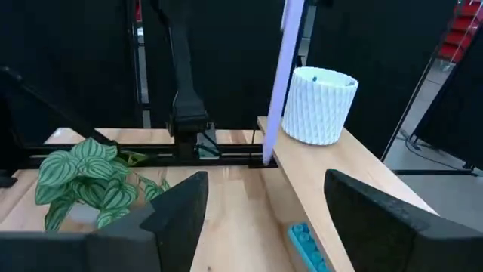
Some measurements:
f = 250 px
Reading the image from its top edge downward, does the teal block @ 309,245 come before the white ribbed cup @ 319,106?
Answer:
No
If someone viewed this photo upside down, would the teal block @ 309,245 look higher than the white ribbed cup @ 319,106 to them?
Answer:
Yes
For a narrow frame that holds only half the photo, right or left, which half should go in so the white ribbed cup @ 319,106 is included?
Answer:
Right
